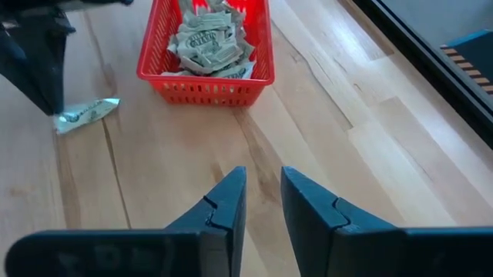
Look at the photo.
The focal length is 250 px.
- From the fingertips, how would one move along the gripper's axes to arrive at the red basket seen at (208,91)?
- 44 mm to the left, then 15 mm up, then 129 mm forward
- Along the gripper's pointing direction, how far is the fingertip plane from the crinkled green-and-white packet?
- About 132 mm
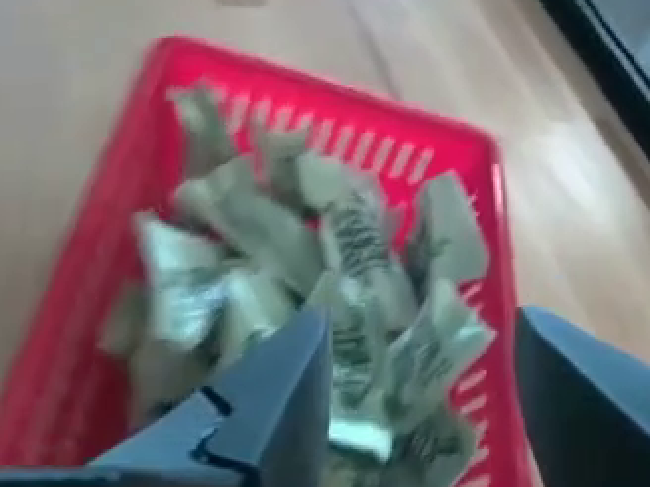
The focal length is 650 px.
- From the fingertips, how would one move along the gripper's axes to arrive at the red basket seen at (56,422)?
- 79 mm to the left, then 31 mm down, then 18 mm forward
